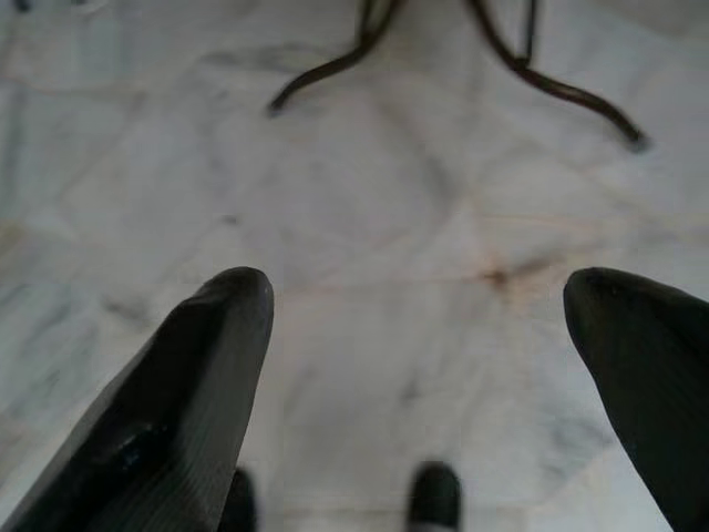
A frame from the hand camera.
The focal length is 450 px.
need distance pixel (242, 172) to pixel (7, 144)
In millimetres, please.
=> Looks like 574 millimetres.
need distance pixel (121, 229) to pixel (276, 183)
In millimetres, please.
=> Looks like 314 millimetres.
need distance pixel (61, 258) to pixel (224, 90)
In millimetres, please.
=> Looks like 459 millimetres.
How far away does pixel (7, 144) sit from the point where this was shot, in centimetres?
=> Maybe 97.7 centimetres.
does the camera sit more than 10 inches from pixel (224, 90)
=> Yes
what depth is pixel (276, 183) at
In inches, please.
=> Roughly 32.5 inches from the viewpoint.
